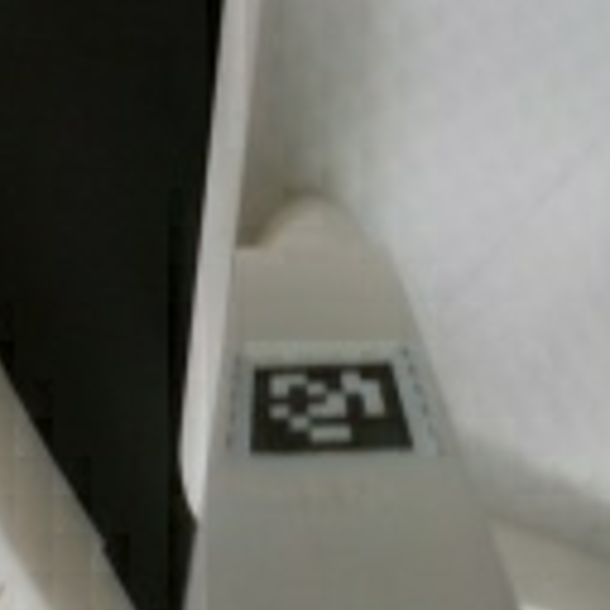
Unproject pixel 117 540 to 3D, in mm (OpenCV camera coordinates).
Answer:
(-48, 34, 192)

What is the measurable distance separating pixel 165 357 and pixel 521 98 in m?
0.09

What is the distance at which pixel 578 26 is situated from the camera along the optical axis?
17.6 cm

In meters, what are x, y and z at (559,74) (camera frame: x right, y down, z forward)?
(0.058, -0.030, 0.178)

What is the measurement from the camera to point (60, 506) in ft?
0.59

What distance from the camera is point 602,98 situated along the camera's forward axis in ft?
0.59

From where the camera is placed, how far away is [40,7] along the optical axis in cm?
17.4

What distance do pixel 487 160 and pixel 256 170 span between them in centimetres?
5.4

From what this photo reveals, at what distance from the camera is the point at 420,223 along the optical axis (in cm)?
18.2

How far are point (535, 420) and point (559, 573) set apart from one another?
22 millimetres

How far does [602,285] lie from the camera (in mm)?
185

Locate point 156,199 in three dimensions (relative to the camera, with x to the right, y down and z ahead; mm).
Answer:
(-35, -14, 181)

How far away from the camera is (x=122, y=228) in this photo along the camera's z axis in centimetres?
18.1

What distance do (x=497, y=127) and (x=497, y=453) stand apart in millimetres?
46

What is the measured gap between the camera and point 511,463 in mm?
191

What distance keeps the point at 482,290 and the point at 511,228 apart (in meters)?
0.01

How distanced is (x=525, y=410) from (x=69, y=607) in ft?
0.37

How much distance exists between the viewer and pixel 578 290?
185mm
